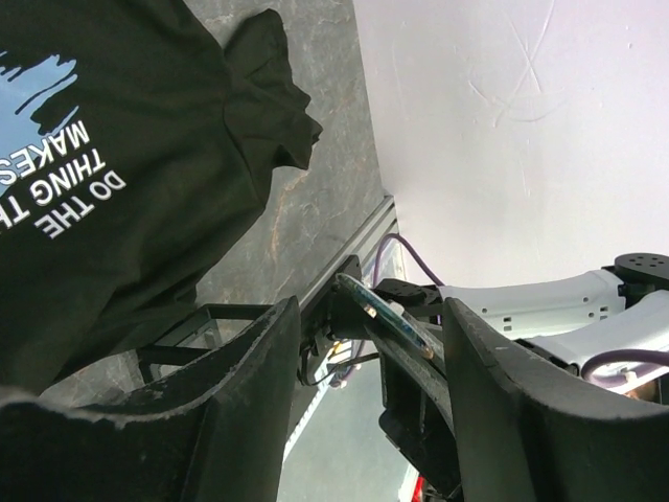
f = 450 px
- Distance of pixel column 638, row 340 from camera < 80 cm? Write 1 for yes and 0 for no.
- 1
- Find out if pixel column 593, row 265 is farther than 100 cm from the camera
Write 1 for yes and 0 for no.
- 0
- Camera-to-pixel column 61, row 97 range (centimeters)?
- 26.3 cm
